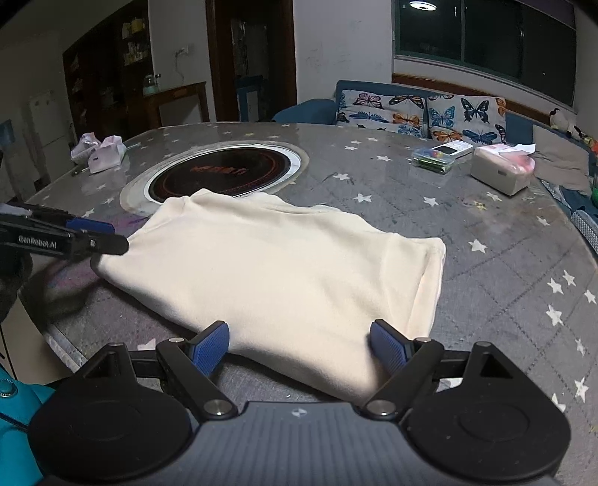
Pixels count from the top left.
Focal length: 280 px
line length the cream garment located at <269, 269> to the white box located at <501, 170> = 39.6 cm
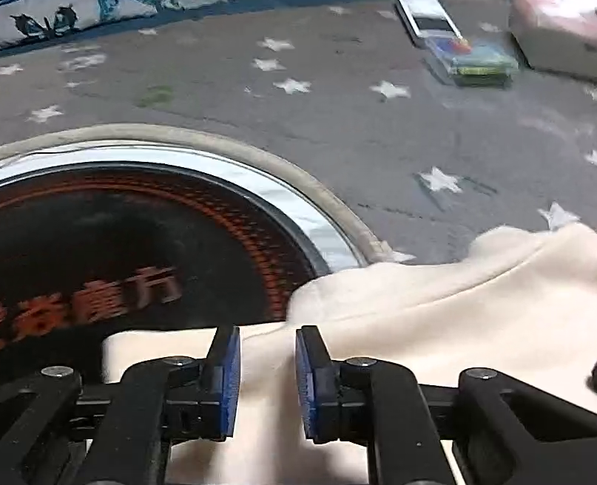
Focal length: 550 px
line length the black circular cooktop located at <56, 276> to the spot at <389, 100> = 25.3 cm
